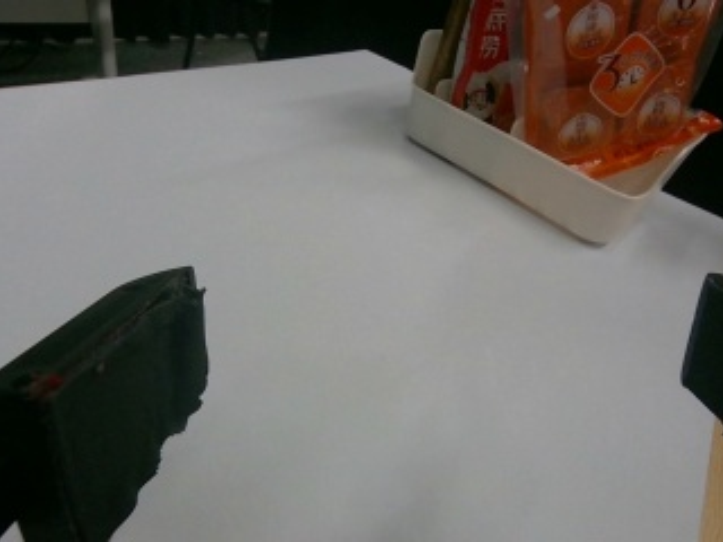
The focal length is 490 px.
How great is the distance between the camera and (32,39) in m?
1.878

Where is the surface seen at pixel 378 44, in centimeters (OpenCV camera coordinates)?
(4.8, -61.7, 132.5)

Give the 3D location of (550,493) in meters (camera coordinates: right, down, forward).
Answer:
(0.079, 0.093, 0.198)

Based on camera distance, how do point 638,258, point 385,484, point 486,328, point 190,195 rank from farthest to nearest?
point 638,258, point 190,195, point 486,328, point 385,484

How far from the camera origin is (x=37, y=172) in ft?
0.967

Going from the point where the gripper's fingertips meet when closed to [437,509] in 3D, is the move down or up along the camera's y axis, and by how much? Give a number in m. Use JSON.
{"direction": "down", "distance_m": 0.084}

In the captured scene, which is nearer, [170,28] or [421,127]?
[421,127]

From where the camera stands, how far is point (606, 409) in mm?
242

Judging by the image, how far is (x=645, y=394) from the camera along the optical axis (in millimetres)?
259

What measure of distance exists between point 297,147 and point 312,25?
1.193 metres

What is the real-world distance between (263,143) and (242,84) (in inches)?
4.80

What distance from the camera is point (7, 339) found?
0.204 meters

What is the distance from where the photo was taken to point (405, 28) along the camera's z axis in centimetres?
125.5

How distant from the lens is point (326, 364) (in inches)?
8.95

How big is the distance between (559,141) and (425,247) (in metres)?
0.153

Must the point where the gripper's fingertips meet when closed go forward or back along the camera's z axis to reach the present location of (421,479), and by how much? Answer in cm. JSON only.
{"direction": "forward", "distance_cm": 8.0}

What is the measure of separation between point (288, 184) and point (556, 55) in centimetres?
21.7

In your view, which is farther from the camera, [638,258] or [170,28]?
[170,28]

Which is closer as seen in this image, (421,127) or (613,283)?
(613,283)

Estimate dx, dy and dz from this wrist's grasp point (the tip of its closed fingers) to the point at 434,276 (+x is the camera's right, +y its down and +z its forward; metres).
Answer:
(0.027, -0.003, 0.188)

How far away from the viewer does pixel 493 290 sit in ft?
0.990

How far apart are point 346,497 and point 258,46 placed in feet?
8.179

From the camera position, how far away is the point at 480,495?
7.54 inches

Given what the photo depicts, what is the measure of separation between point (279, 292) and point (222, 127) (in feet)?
0.639

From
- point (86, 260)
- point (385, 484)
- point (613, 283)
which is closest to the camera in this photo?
point (385, 484)

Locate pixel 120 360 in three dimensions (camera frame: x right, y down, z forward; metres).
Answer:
(-0.032, 0.012, 0.068)

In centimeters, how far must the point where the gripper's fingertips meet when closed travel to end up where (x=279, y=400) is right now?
11.9
